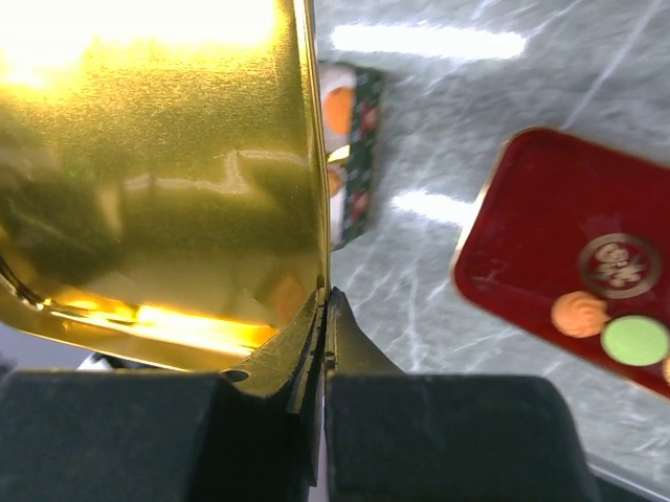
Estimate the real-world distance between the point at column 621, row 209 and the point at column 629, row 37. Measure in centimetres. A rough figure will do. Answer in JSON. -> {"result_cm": 12}
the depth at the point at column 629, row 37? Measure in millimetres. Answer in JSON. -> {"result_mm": 284}
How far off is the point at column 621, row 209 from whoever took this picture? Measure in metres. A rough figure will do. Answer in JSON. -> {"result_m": 0.31}
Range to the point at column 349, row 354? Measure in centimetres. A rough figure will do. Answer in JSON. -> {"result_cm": 9}
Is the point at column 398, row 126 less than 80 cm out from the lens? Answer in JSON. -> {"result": true}
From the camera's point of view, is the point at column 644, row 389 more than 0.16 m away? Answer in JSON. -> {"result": true}
